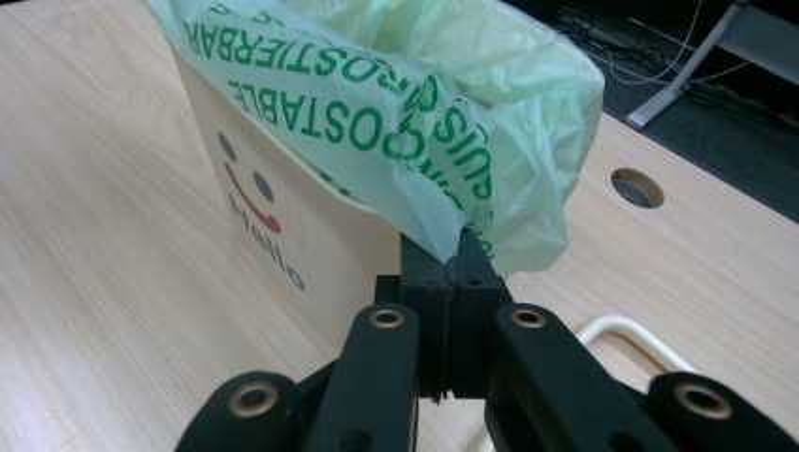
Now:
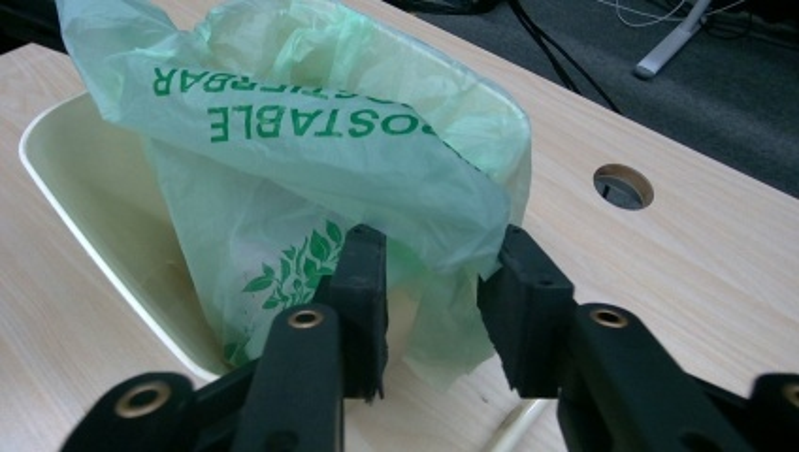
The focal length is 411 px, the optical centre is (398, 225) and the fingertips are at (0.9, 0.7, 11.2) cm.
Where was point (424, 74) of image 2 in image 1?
[506, 30]
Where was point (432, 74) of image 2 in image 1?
[513, 31]
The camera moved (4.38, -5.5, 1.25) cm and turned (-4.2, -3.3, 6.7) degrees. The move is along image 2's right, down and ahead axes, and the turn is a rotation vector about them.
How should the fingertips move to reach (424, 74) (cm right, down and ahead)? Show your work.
In image 1: (506, 30)
Lens distortion: small
With the camera's turn undone = (506, 30) rotated by (4.2, 3.3, -6.7) degrees = (510, -25)
Disparity in y = -25 - 74 = -99 px
Pixels from centre = -25 - 225 = -250 px
Depth = (focal length * move down - pixels from centre * move ahead) / disparity = (411 * (-5.5) - (-250) * 1.25) / (-99) = (-2260.5 - (-312.5)) / (-99) = -1948 / (-99) = 19.7 cm
Right of the camera = (x - centre x) * depth / focal length = (424 - 398) * 19.7 / 411 = 1.2 cm
Down from the camera = (y - centre y) * depth / focal length = (74 - 225) * 19.7 / 411 = -7.2 cm
Offset = (right, down, depth) - fingertips = (1.2, -7.2, 19.7) - (0.9, 0.7, 11.2) = (0.3, -7.9, 8.5) cm
If I closed now, would that point be between the fingertips? no
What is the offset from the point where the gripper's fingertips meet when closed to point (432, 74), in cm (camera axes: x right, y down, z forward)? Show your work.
In image 1: (513, 31)
Lens distortion: small
With the camera's turn undone = (513, 31) rotated by (4.2, 3.3, -6.7) degrees = (517, -25)
Disparity in y = -25 - 74 = -99 px
Pixels from centre = -25 - 225 = -250 px
Depth = (focal length * move down - pixels from centre * move ahead) / disparity = (411 * (-5.5) - (-250) * 1.25) / (-99) = (-2260.5 - (-312.5)) / (-99) = -1948 / (-99) = 19.7 cm
Right of the camera = (x - centre x) * depth / focal length = (432 - 398) * 19.7 / 411 = 1.6 cm
Down from the camera = (y - centre y) * depth / focal length = (74 - 225) * 19.7 / 411 = -7.2 cm
Offset = (right, down, depth) - fingertips = (1.6, -7.2, 19.7) - (0.9, 0.7, 11.2) = (0.7, -7.9, 8.5) cm
If I closed now, would that point be between the fingertips? no
